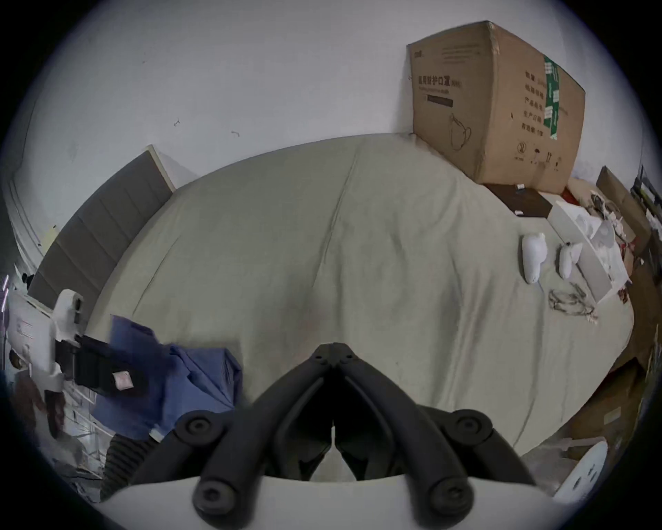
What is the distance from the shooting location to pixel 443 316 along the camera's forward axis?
0.228 meters

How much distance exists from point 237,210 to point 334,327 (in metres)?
0.444

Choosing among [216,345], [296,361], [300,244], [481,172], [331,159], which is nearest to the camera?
[296,361]

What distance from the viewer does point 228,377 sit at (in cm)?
20.2

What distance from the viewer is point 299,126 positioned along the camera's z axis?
818 millimetres

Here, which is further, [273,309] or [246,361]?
[273,309]

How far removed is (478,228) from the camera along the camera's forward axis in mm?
317

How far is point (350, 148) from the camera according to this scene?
0.700 metres

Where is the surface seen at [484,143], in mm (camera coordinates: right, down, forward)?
(411, -328, 349)

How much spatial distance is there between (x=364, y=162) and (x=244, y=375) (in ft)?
2.119

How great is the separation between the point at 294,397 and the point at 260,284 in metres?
0.274

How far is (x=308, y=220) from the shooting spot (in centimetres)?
40.8

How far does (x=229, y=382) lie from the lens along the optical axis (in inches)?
7.76

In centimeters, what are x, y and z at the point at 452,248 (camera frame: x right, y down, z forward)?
(21.0, -2.8, 29.6)

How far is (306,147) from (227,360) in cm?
89.4

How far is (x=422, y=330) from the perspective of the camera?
0.223 metres

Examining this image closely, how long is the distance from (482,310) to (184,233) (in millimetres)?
753

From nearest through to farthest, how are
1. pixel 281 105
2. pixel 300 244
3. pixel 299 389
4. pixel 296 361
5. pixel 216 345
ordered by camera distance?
1. pixel 299 389
2. pixel 296 361
3. pixel 216 345
4. pixel 300 244
5. pixel 281 105

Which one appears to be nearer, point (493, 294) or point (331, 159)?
point (493, 294)

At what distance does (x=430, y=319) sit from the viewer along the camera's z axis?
22.9 centimetres

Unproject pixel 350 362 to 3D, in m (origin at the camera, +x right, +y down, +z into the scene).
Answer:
(0.009, 0.046, 0.086)

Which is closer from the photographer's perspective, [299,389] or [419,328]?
[299,389]

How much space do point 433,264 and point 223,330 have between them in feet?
1.141
